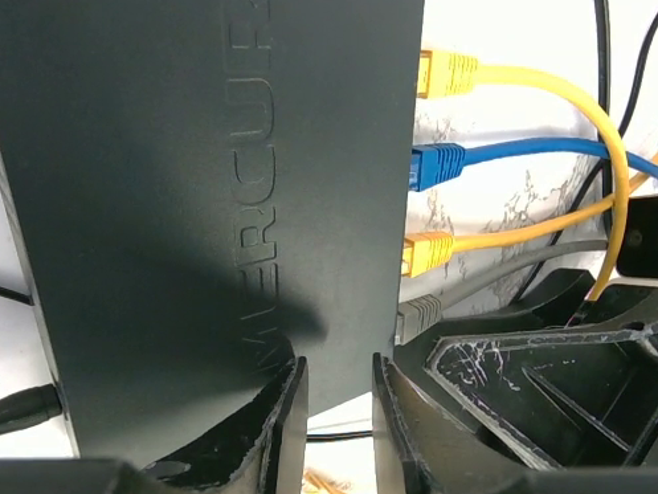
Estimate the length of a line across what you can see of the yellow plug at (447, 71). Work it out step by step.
Actual span ≈ 1.2 cm
Endpoints: (446, 95), (449, 52)
Apparent span = sqrt((449 - 446)^2 + (95 - 52)^2) = 43 px
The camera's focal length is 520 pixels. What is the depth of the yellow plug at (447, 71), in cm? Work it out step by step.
Depth = focal length * actual span / apparent span = 520 * 1.2 / 43 = 14.5 cm
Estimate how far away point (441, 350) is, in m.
0.170
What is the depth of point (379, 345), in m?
0.168
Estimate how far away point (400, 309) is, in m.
0.188
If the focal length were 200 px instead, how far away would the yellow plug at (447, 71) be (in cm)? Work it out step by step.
Depth = focal length * actual span / apparent span = 200 * 1.2 / 43 = 5.6 cm
